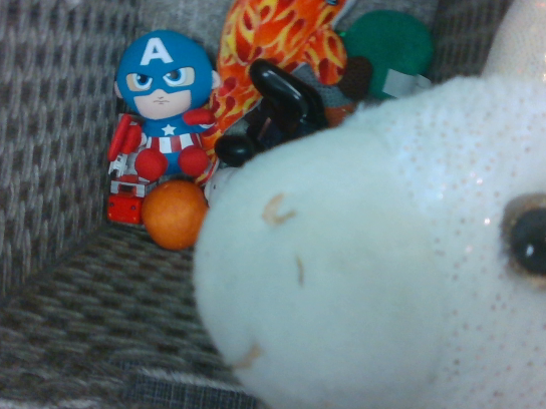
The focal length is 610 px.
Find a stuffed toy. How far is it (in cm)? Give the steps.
Pixel: (287, 8)
Edge pixels: (221, 40), (338, 81)
Size in the image = sqrt((338 - 221)**2 + (81 - 40)**2) = 124 px
Physical size ~ 13.1 cm
Depth = focal length * physical size / size in the image = 610 * 13.1 / 124 = 64.4 cm
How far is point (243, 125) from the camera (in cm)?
69.5
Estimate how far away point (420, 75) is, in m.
0.62
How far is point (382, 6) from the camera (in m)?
0.64
